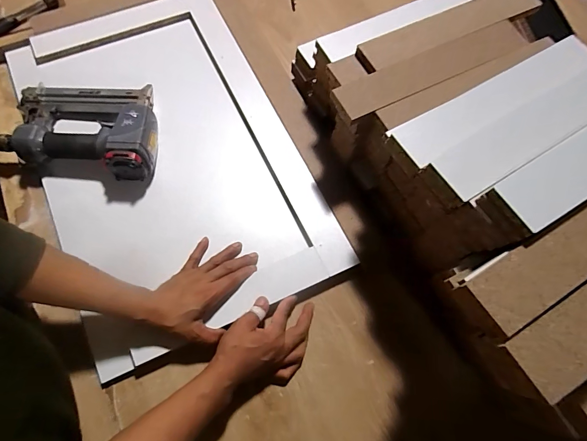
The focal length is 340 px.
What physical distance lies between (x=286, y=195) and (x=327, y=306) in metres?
0.175

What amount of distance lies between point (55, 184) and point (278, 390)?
453 mm

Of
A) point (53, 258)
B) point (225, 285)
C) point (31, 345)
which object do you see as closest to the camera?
point (31, 345)

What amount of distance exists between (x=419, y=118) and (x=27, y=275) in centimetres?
46.4

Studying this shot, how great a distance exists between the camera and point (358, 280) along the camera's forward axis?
498 mm

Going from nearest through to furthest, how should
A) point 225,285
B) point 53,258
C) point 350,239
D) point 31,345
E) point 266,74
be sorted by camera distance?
point 31,345
point 53,258
point 225,285
point 350,239
point 266,74

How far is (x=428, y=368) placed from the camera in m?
0.451

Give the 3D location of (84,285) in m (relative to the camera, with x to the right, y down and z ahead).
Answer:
(-0.237, 0.074, 0.369)

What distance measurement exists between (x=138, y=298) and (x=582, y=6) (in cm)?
103.8

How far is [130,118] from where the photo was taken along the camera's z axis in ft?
1.628

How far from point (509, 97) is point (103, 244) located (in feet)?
1.824

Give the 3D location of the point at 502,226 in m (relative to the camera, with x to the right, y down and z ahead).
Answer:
(0.184, 0.006, 0.319)

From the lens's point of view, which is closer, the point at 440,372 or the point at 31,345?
the point at 31,345

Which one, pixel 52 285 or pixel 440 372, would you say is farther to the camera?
pixel 440 372

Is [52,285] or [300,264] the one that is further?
[300,264]

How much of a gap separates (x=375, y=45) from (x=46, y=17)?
1.980 feet

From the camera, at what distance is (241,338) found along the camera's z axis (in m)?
0.400

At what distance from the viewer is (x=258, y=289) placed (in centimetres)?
46.2

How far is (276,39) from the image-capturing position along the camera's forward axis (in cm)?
67.8

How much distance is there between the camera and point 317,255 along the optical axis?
49.0cm

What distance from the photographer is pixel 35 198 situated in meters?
0.509

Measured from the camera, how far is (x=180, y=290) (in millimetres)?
421

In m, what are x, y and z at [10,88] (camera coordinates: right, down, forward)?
(-0.510, -0.236, 0.602)
